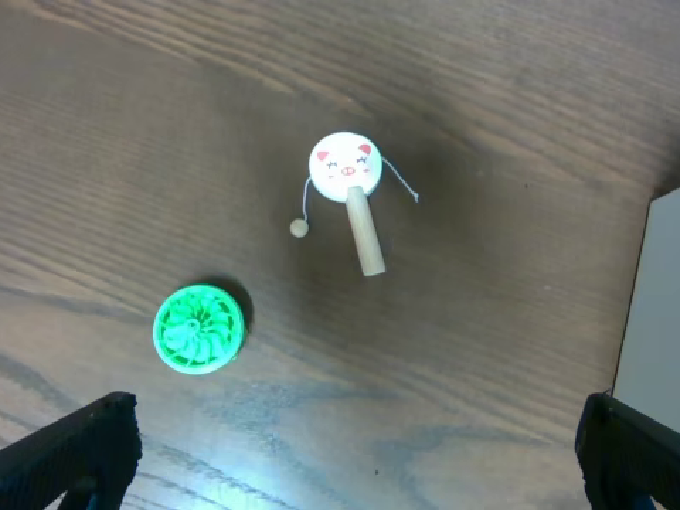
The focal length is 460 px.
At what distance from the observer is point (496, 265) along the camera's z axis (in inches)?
12.35

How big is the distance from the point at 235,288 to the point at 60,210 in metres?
0.128

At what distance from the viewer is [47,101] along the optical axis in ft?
1.068

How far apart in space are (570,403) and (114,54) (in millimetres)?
399

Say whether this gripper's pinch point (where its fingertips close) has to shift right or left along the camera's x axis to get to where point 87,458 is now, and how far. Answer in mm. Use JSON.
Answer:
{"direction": "left", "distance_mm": 45}

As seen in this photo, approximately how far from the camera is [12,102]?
32.4 cm

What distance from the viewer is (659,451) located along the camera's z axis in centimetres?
7.1

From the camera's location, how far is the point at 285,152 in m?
0.325

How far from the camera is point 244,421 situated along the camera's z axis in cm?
28.3

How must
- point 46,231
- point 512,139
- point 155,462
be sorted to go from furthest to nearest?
1. point 512,139
2. point 46,231
3. point 155,462

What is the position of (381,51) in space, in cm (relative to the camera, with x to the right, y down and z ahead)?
(3.2, -15.5, 34.8)

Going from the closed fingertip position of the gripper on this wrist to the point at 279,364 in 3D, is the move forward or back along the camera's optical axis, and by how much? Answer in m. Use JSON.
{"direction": "forward", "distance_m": 0.196}

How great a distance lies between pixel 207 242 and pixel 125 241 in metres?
0.053

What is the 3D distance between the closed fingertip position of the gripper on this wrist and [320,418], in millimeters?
202

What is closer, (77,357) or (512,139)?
(77,357)

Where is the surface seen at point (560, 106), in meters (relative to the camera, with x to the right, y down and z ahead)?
(0.168, -0.113, 0.345)

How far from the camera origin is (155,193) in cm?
31.4

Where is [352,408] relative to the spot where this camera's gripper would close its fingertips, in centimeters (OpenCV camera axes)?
(0.6, 6.2, 19.2)

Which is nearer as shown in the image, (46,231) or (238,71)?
(46,231)

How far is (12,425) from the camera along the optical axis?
0.904 ft

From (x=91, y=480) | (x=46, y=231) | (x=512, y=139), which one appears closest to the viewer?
(x=91, y=480)

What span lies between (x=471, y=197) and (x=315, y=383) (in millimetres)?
166

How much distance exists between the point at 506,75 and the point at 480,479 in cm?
28.8

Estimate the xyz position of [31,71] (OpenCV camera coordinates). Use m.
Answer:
(-0.219, -0.131, 0.330)

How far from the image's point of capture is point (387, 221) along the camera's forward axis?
1.040ft

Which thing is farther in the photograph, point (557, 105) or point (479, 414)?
point (557, 105)

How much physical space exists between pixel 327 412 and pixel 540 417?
0.450ft
